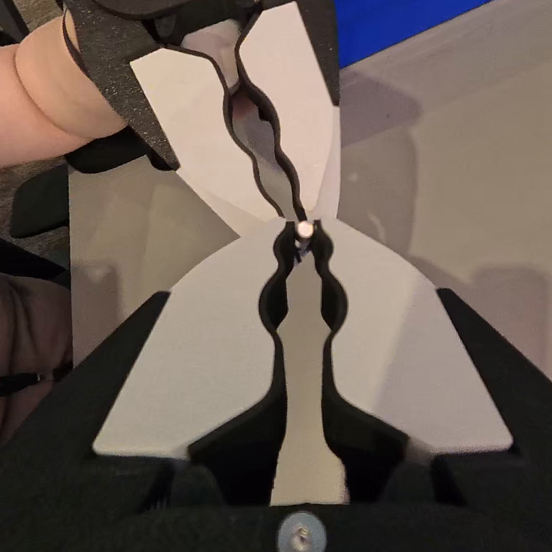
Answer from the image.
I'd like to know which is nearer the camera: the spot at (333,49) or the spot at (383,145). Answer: The spot at (333,49).
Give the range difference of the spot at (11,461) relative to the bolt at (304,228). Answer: -66 millimeters.
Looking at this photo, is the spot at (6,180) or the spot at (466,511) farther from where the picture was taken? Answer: The spot at (6,180).
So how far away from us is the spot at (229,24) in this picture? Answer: 163 millimeters.
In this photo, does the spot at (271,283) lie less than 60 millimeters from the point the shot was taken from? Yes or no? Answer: No.
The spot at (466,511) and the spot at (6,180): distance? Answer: 1979 millimeters.
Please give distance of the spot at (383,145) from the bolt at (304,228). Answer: 241 millimeters.
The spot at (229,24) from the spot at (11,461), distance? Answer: 161 millimeters.
